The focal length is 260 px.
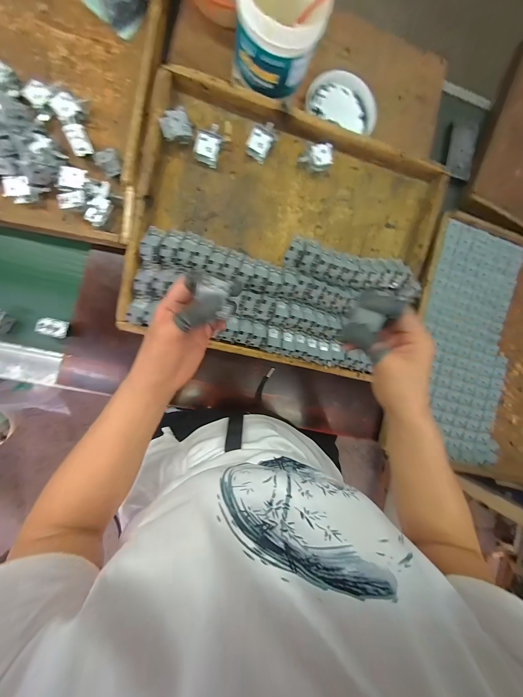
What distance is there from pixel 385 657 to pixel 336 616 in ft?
0.10

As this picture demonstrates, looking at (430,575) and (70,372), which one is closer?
(430,575)

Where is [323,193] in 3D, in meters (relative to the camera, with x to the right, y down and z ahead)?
(0.109, -0.273, 0.464)

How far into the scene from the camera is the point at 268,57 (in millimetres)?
363

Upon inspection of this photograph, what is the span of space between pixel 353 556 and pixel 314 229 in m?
0.46

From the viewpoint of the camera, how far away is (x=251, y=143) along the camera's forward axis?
41.2 cm

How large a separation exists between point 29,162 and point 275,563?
1.878ft

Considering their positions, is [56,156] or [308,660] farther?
[56,156]

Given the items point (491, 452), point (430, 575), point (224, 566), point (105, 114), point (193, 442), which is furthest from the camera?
point (491, 452)

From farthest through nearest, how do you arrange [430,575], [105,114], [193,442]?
[105,114], [193,442], [430,575]

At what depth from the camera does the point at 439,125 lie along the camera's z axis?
1.746 feet

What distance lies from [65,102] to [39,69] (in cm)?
9.3

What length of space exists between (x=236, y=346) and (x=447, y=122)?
2.034 ft

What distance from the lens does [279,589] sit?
0.562 feet

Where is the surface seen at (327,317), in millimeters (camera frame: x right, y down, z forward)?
(119, -56, 475)

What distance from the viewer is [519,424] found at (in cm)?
59.0

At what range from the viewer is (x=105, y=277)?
0.46 metres

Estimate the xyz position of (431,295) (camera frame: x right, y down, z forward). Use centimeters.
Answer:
(33.5, -10.5, 51.9)

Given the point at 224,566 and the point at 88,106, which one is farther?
the point at 88,106

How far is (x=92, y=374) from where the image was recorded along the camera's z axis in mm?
455

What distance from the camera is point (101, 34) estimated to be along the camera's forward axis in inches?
16.46

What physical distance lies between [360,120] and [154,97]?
1.165 ft

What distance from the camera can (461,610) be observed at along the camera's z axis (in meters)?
0.20
